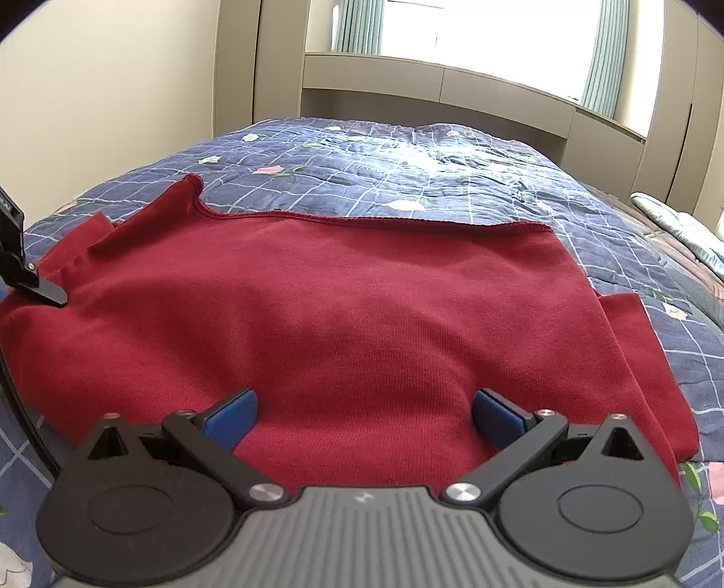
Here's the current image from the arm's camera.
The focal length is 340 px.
| distance camera to pixel <326, 28> | 143.3 centimeters |
| closer one (pixel <177, 321>, pixel <380, 128>) | pixel <177, 321> |
| pixel <153, 396> depth estimate | 13.4 centimeters |
| depth order pixel <572, 215> vs pixel <97, 414> - farther | pixel <572, 215> |
| distance camera to pixel <269, 73> | 140.2 centimeters |
